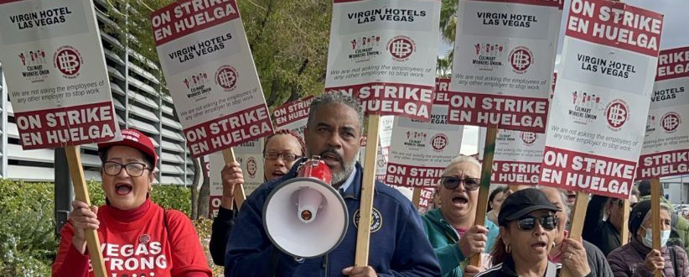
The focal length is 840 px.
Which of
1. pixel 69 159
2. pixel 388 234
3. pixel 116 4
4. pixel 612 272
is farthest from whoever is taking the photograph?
pixel 116 4

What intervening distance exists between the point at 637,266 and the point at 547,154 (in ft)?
6.32

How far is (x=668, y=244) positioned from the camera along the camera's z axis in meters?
6.80

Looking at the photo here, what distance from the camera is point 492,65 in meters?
4.71

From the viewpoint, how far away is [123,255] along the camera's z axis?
3930 millimetres

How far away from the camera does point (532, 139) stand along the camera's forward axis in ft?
23.6

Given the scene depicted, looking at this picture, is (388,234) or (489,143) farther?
(489,143)

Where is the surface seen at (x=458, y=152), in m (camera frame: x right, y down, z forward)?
(1.04, 0.13, 7.65)

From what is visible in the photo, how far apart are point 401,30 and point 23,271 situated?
16.7 feet

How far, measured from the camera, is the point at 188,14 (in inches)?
201

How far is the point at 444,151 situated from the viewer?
772cm

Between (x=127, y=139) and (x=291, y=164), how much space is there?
155 cm

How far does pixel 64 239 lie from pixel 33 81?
82 centimetres

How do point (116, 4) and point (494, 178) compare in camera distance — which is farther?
point (116, 4)

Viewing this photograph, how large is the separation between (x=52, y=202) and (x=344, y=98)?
26.3 feet

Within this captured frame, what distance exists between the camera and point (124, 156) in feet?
13.4

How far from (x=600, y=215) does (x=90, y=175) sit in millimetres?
13476

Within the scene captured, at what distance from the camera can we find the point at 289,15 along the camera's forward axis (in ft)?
54.4

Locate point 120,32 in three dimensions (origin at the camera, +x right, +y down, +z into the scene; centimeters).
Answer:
(-446, -211, 1675)

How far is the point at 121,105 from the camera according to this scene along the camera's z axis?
1814 cm

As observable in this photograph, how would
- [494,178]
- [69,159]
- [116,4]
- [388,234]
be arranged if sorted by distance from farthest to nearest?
[116,4] → [494,178] → [69,159] → [388,234]

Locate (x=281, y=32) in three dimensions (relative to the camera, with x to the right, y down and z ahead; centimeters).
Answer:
(-126, -210, 1671)

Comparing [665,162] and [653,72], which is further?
[665,162]
